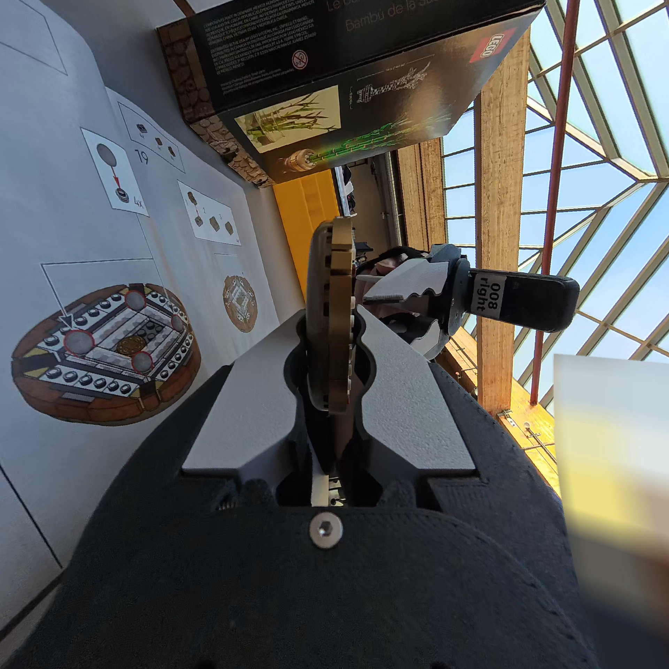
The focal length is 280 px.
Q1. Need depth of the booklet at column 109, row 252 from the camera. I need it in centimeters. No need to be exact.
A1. Around 10cm.

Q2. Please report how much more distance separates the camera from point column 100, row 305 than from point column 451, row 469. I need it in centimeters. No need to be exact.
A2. Around 3cm.

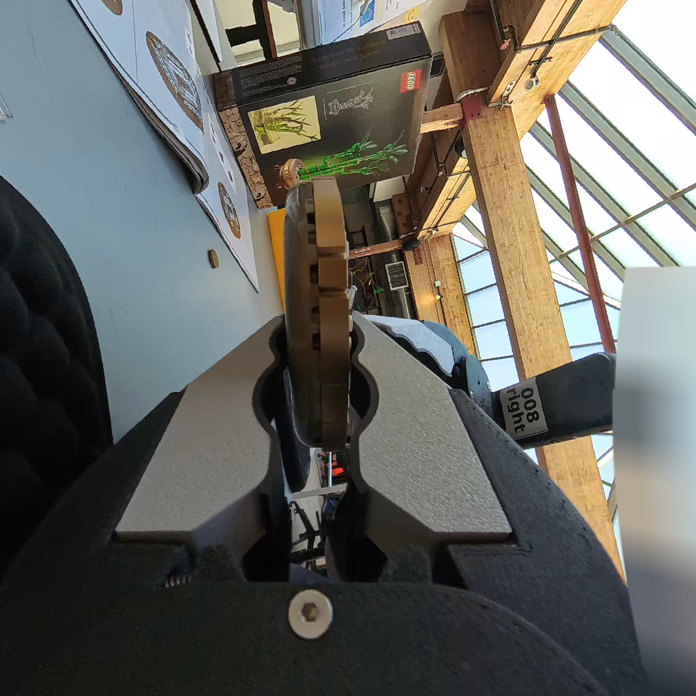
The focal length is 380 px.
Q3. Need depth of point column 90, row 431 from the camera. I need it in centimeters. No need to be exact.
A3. Around 10cm.

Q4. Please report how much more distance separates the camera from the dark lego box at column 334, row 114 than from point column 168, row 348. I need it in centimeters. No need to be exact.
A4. Around 29cm.

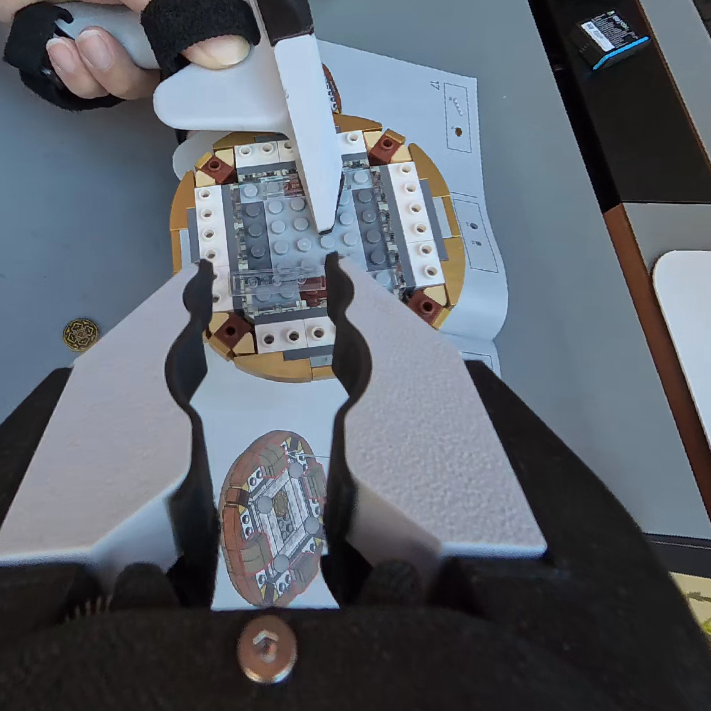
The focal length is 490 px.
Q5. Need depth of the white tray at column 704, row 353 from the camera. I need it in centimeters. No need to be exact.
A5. Around 35cm.

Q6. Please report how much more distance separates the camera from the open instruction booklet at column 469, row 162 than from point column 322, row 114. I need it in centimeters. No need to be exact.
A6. Around 17cm.

